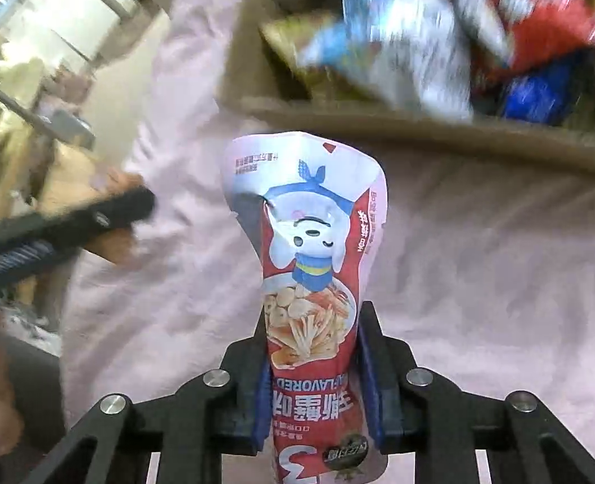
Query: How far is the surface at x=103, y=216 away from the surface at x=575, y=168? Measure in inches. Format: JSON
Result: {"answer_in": 10.3}
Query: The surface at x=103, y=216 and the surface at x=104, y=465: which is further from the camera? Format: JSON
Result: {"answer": "surface at x=103, y=216"}
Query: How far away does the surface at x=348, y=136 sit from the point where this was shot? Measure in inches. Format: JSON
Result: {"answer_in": 9.1}
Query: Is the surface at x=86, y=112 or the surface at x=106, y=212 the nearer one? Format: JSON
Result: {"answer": "surface at x=106, y=212"}
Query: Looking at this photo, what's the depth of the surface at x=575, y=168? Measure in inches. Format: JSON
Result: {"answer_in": 6.2}
